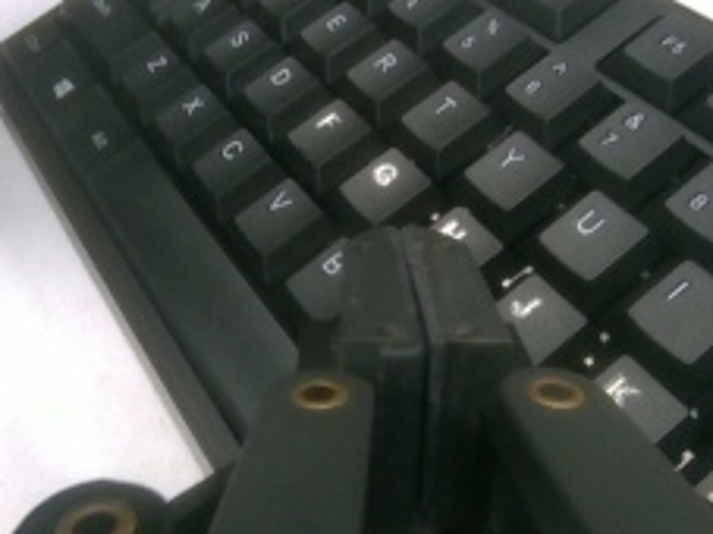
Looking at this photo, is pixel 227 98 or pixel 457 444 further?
pixel 227 98

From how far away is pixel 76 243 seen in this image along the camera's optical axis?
163mm

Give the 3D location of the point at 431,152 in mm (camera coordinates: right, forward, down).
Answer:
(14, 131, -22)

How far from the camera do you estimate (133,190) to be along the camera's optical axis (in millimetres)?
144

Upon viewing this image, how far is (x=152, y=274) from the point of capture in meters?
0.13

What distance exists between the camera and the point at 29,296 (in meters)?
0.16

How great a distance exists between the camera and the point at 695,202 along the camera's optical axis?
0.11 meters

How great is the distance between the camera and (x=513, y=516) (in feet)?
0.23

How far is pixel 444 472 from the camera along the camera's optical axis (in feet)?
0.25

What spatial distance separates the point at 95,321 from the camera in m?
0.15

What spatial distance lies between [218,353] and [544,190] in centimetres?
6.5

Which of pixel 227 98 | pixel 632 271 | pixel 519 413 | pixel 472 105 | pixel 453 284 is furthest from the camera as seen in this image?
pixel 227 98

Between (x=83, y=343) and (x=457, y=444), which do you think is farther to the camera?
(x=83, y=343)

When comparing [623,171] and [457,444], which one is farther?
[623,171]

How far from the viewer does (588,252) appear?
0.374 feet

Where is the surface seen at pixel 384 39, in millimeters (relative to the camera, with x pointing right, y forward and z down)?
(6, 151, -51)

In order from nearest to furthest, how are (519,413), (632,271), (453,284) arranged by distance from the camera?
(519,413), (453,284), (632,271)

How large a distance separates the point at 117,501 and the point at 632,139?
4.09 inches

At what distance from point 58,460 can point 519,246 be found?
0.327ft

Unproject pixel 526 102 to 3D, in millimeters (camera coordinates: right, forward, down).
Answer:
(32, 131, -32)

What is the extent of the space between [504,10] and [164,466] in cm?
12.0

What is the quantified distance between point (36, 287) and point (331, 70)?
0.09 meters

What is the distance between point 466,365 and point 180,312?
2.77 inches
